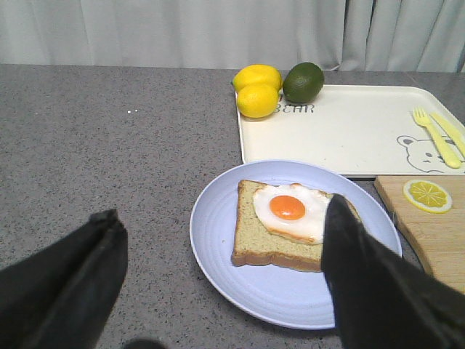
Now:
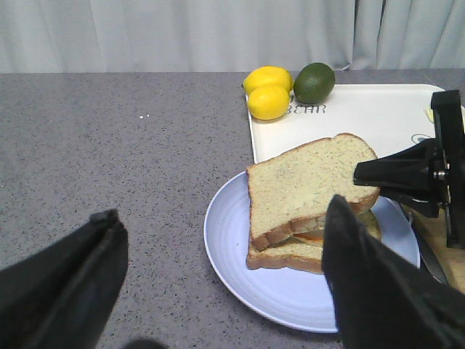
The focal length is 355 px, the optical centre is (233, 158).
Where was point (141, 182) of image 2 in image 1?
[127, 178]
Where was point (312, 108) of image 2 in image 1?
[300, 108]
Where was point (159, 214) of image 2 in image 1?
[145, 209]
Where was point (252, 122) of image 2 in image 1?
[241, 120]
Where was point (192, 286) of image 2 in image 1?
[176, 283]
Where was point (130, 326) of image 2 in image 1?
[113, 322]
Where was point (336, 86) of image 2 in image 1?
[324, 86]
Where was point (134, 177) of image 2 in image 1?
[120, 172]
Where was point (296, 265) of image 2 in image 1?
[280, 262]
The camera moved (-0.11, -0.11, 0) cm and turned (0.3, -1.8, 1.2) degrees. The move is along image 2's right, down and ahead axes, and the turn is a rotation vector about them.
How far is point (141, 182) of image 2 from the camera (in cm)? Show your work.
Same point in image 1: (127, 178)
Lens distortion: small
Corrected for the turn = (127, 178) rotated by (-0.3, 1.8, -1.2) degrees = (139, 182)
Shift in x = 139 - 141 = -2 px, too small to triangulate
Depth ≈ 48.5 cm
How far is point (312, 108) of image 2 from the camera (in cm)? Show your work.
Same point in image 1: (300, 108)
Lens distortion: small
Corrected for the turn = (300, 108) rotated by (-0.3, 1.8, -1.2) degrees = (311, 108)
Shift in x = 311 - 312 = -1 px, too small to triangulate
Depth ≈ 63.8 cm
